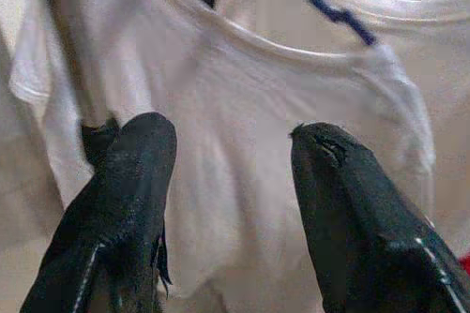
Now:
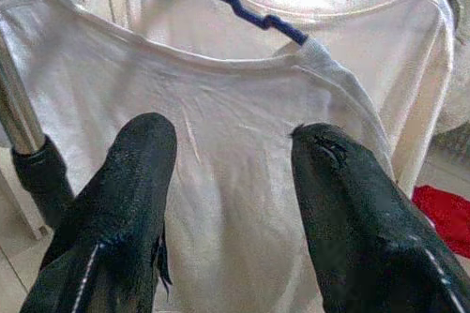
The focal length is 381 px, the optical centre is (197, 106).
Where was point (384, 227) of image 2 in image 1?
on the gripper
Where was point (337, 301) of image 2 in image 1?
on the gripper
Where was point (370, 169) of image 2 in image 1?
on the gripper
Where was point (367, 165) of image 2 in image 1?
on the gripper
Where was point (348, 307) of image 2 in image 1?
on the gripper
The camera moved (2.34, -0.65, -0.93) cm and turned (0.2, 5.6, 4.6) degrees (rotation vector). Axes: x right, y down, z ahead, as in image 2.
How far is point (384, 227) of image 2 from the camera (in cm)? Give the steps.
In image 1: it moves with the camera, so can't triangulate
Depth ≈ 6.0 cm
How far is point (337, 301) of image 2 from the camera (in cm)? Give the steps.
In image 1: it moves with the camera, so can't triangulate
Depth ≈ 6.9 cm
